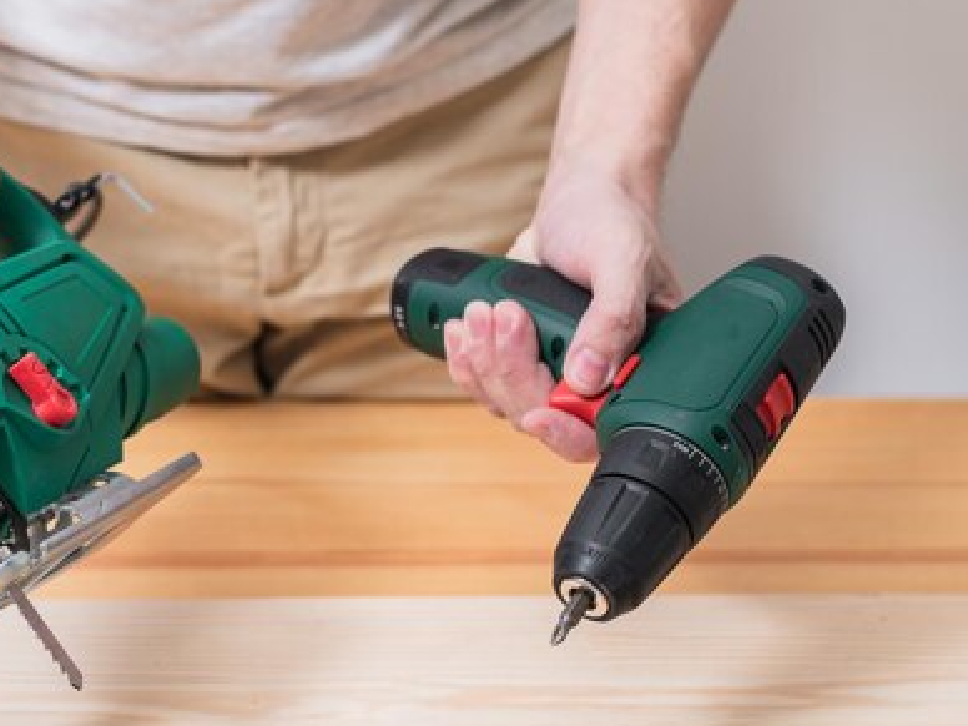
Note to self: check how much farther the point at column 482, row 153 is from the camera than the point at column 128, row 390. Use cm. 26 cm
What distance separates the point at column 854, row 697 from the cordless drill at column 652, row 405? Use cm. 16 cm
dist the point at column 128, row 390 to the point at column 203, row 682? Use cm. 14 cm
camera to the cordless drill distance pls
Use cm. 105 cm
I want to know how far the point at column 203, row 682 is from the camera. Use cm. 111 cm
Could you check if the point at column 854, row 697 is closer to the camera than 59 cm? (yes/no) no
